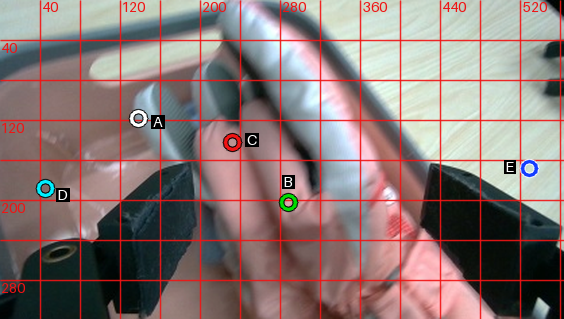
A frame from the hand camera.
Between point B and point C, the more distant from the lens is point C.
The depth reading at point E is 320 millimeters.
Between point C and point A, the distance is 55 millimeters.
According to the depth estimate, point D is 175 millimeters from the camera.
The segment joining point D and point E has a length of 440 millimeters.
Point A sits 148 millimeters from the camera.
